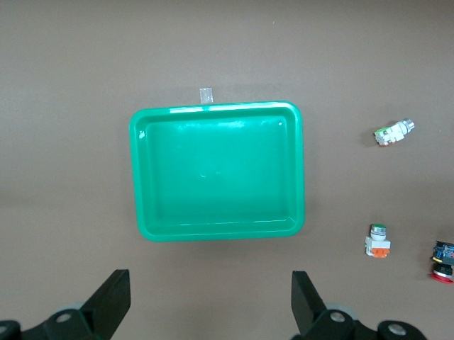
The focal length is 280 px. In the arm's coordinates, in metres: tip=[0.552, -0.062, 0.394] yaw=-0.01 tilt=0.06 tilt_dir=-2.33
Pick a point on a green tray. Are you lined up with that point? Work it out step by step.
Green tray: pixel (218, 175)
Where the gripper would land: (232, 177)
Gap right in the picture ≈ -0.028 m
Gap up in the picture ≈ 0.006 m
Picture right, in the arm's axes = (cos(yaw), sin(yaw)) = (cos(-0.01), sin(-0.01)) = (1.000, -0.010)
Picture up, in the arm's axes = (-sin(yaw), cos(yaw)) = (0.010, 1.000)
Move = gap right × picture right + gap up × picture up = -0.028 × (1.000, -0.010) + 0.006 × (0.010, 1.000) = (-0.028, 0.006) m
Goal = tip + move = (0.552, -0.062) + (-0.028, 0.006) = (0.524, -0.056) m
Length of the move = √((-0.028)² + 0.006²) = 0.029 m
Lined up (within 0.02 m)? 0.029 ≥ 0.02, so no
